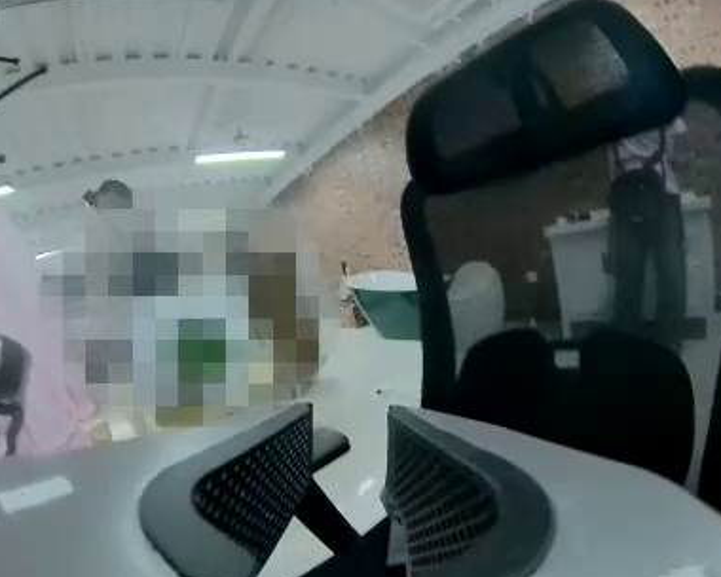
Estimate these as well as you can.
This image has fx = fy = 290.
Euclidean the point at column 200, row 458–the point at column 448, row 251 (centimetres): 42
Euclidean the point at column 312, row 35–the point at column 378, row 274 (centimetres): 257
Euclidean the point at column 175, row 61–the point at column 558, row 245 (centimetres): 286
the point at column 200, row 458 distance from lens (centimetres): 7
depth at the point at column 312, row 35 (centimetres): 195
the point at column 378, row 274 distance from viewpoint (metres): 3.38
